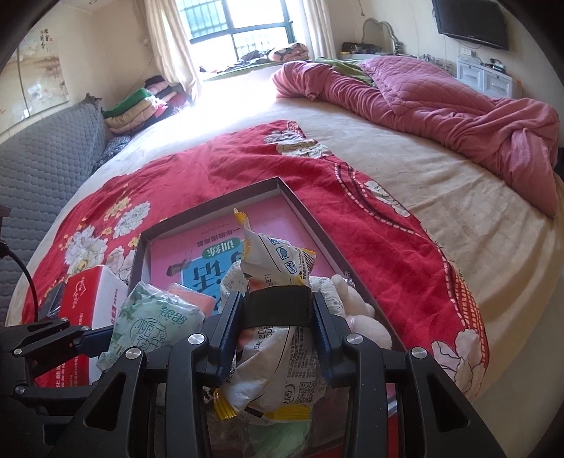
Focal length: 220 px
| camera range to the surface at <344, 129> | 49.6 centimetres |
| red blanket (x, y) | <247, 161> |
| the surface at <385, 270> distance to camera | 20.2 centimetres |
| pixel of the white-and-yellow snack bag | <274, 268> |
